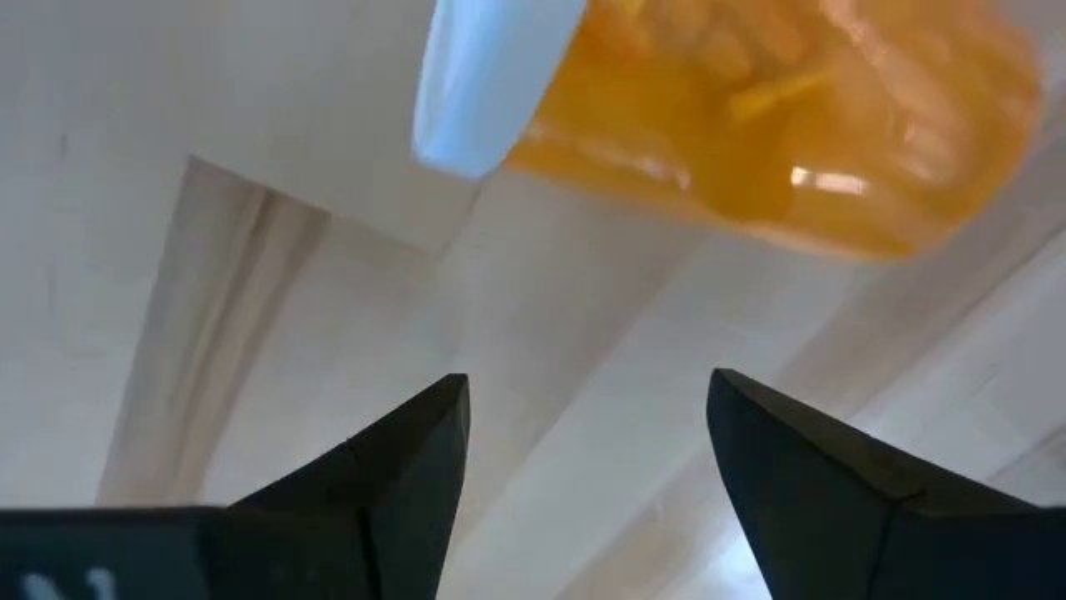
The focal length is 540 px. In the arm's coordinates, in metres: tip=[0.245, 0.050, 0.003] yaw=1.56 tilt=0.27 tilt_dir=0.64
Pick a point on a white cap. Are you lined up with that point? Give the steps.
White cap: pixel (497, 44)
Spot straight below the gripper: (579, 357)
Error right in the image: about -0.019 m
Error up in the image: about 0.067 m
Image right, in the arm's axes = (cos(yaw), sin(yaw)) = (cos(1.56), sin(1.56)) = (0.011, 1.000)
Image up, in the arm's axes = (-sin(yaw), cos(yaw)) = (-1.000, 0.011)
Move = error right * image right + error up * image up = -0.019 * (0.011, 1.000) + 0.067 * (-1.000, 0.011) = (-0.067, -0.018) m
Target = tip + move = (0.245, 0.050) + (-0.067, -0.018) = (0.178, 0.032) m
Distance to move = sqrt((-0.067)^2 + (-0.018)^2) = 0.069 m
Lined up (within 0.02 m)? 0.069 >= 0.02, so no
